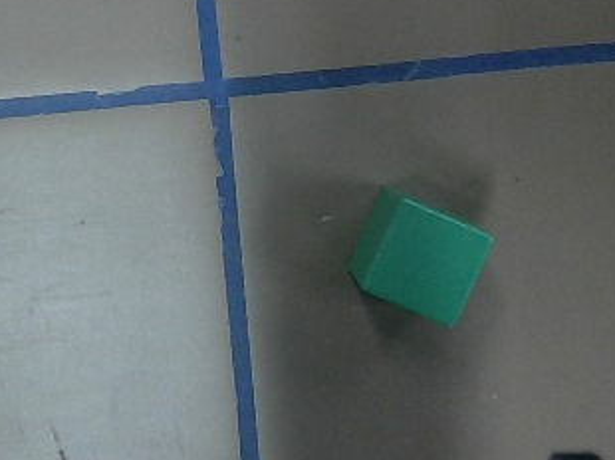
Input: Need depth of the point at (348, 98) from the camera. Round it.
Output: It's 49 cm away.
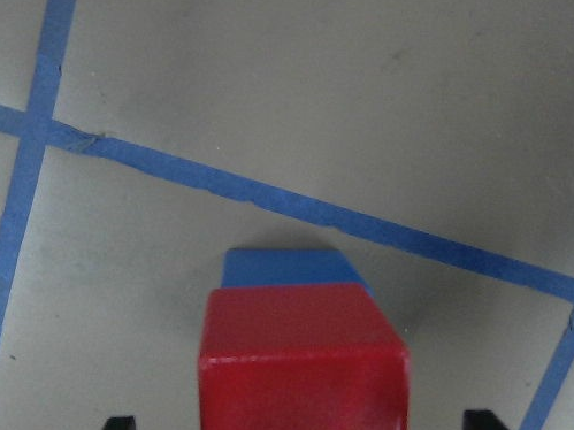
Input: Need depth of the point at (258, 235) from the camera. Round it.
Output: It's 22 cm away.
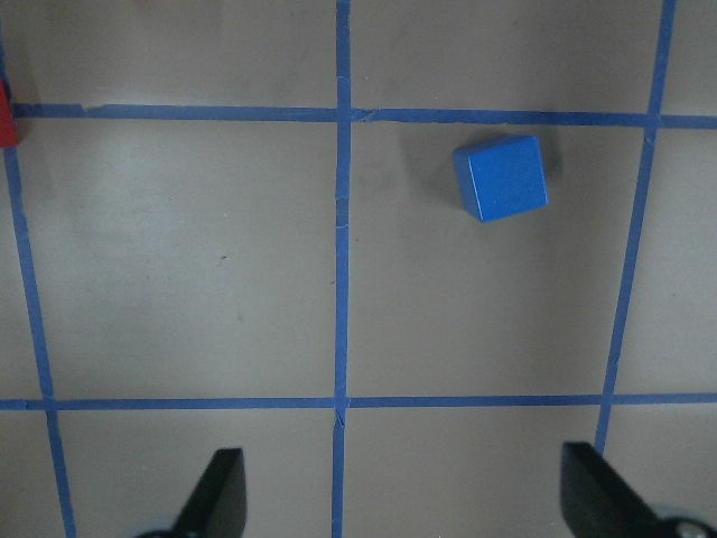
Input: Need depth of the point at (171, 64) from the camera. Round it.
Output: It's 37 cm away.
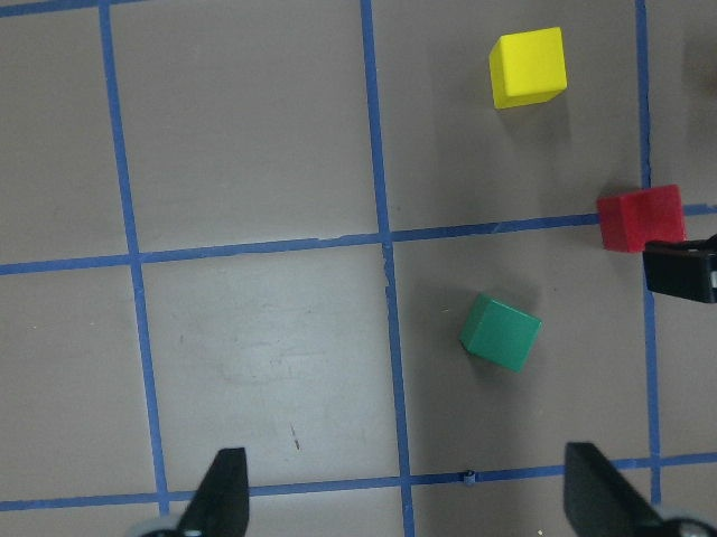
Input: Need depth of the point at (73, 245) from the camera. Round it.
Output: It's 50 cm away.
